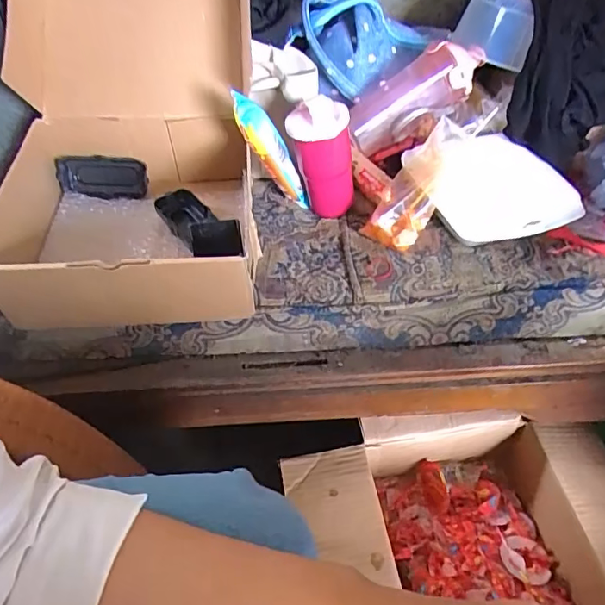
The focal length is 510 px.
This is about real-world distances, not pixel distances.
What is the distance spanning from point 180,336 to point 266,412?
138mm

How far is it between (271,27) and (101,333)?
47.8 centimetres

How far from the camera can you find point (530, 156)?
0.662m

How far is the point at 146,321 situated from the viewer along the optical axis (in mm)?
546

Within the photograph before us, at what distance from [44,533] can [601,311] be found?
0.593 m

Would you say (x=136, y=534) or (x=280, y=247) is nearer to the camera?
(x=136, y=534)

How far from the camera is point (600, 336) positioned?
60.7 cm

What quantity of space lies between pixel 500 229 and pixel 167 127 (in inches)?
17.43

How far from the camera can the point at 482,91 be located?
745 mm

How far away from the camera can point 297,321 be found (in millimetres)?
579

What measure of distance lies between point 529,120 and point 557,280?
0.229m

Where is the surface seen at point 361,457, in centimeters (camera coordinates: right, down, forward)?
(7.9, 20.7, 68.1)

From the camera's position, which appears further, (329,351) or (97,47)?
(97,47)

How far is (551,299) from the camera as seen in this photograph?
1.933 feet

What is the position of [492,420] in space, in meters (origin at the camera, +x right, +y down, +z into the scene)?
(0.267, 0.165, 0.713)

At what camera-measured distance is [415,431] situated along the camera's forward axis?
2.338 feet

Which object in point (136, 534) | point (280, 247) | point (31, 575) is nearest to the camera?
point (31, 575)

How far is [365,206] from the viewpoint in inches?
28.47

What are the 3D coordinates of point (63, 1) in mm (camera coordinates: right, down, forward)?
(-416, -524, 885)

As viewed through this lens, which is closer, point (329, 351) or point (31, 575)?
point (31, 575)

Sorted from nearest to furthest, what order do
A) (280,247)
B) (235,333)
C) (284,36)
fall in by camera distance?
(235,333) → (280,247) → (284,36)

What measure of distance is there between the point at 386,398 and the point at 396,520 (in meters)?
0.244

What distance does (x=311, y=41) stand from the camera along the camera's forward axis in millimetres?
751
